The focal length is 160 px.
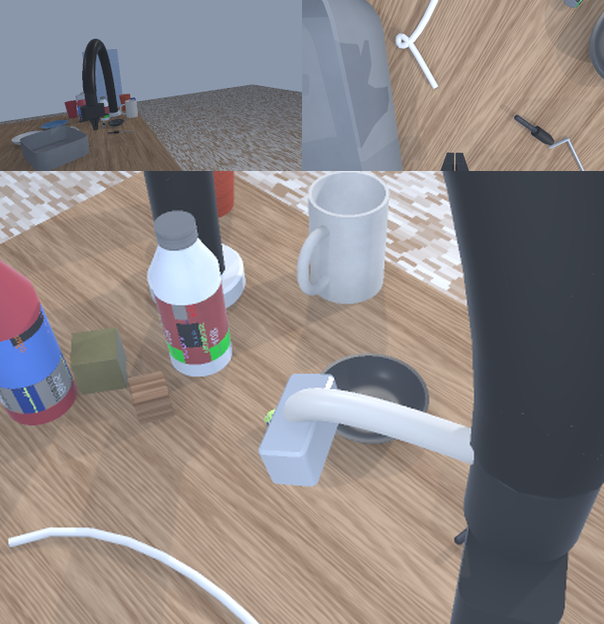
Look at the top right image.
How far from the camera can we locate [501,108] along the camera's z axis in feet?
0.606

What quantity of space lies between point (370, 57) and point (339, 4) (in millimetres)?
45

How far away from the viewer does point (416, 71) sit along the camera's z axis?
0.177 m

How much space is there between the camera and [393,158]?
0.181m

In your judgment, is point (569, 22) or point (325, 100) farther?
point (325, 100)

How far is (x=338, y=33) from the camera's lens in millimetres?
103

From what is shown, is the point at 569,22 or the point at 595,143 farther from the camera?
the point at 595,143

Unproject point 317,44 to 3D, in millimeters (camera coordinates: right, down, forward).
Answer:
(-144, -43, 169)

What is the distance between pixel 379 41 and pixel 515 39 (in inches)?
5.44

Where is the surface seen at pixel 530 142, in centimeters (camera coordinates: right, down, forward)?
(9.5, 7.0, 19.5)

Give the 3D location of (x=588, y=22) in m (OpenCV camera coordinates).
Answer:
(0.135, -0.063, 0.159)

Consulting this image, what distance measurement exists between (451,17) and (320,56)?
14.8 cm

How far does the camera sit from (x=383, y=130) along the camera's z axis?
0.531ft

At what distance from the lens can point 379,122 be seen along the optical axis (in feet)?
0.504

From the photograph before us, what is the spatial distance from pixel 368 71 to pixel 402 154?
121 mm

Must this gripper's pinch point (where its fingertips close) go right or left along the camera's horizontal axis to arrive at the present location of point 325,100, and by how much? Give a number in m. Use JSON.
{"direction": "left", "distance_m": 0.150}

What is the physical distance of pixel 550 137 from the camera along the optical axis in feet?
0.590

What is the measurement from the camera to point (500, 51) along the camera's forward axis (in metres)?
0.168

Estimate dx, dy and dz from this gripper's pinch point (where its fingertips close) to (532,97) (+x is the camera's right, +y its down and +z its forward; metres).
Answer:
(0.088, -0.054, 0.034)

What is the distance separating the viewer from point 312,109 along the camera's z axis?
188 mm

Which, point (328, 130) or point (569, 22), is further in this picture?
point (328, 130)

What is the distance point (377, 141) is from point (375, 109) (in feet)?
0.098

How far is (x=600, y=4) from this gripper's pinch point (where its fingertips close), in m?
0.204

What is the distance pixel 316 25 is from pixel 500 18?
0.621 ft
